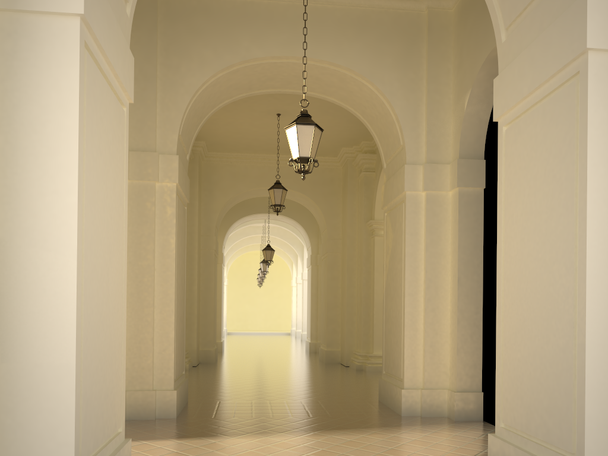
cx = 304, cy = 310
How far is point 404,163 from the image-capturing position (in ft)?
27.5

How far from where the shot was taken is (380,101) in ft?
28.0

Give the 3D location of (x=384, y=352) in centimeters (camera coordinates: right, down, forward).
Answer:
(147, 77, 953)

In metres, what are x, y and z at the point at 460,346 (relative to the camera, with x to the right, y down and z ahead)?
(2.40, 0.54, 7.97)

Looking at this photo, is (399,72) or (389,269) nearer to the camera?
(399,72)

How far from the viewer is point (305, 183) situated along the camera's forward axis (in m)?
16.7

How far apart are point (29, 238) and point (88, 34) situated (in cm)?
151

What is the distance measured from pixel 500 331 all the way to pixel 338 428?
301cm

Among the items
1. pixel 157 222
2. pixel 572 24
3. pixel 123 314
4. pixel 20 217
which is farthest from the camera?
pixel 157 222

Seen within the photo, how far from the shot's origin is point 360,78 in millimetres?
8337

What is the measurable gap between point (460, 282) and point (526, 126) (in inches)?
139

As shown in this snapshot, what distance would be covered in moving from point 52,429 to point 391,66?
740 centimetres

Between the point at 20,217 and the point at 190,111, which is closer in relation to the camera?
the point at 20,217

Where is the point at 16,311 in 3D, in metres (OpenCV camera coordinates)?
(-1.89, 0.00, 3.41)

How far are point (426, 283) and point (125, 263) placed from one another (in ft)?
16.3

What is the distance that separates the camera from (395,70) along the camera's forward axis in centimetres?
829

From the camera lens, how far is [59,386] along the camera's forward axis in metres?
3.44

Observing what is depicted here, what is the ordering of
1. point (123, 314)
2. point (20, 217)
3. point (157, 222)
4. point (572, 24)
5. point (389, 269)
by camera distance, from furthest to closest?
point (389, 269) > point (157, 222) > point (123, 314) > point (572, 24) > point (20, 217)

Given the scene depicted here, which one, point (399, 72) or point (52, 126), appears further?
point (399, 72)

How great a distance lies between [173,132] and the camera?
793 centimetres

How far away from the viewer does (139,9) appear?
779 centimetres

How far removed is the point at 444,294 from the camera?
826 cm

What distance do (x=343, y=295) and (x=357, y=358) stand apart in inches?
87.8
